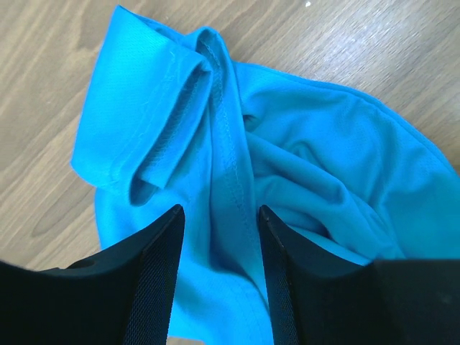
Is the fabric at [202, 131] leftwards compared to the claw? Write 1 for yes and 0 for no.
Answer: 1
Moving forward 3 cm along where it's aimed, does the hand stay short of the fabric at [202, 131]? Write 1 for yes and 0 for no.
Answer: 1
